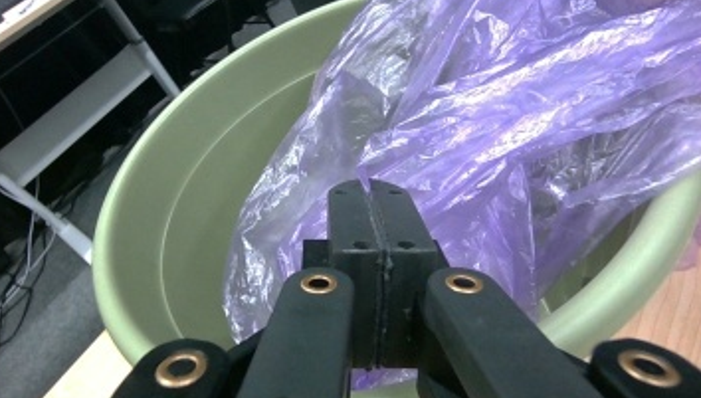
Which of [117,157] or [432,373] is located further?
[117,157]

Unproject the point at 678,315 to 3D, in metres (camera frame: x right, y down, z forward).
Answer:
(0.202, 0.072, 0.271)

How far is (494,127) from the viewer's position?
0.137 metres

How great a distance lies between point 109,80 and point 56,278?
2.722 feet

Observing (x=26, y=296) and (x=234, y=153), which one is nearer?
(x=234, y=153)

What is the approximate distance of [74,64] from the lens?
5.692 ft

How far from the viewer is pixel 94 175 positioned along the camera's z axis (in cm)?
189.0

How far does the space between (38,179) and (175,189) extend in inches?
74.91

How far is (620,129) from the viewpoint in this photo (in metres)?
0.123

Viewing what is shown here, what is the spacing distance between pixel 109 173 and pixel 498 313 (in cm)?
210.0

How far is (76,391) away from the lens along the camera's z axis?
36.3cm

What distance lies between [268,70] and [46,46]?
73.50 inches

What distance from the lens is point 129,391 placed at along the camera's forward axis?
53 millimetres

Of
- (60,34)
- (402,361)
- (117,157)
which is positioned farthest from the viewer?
(117,157)

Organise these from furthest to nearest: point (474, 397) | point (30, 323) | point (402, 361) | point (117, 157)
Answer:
point (117, 157), point (30, 323), point (402, 361), point (474, 397)

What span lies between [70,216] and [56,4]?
895 millimetres

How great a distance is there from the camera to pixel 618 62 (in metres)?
0.135

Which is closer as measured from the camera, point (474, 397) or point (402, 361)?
point (474, 397)

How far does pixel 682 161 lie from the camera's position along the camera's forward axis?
0.359ft

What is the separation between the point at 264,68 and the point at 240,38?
2111mm

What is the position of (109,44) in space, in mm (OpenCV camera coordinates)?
(-1050, -674, 1836)

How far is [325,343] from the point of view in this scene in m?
0.061

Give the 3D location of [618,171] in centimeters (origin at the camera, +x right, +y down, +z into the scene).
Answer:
(7.2, -0.7, 11.8)
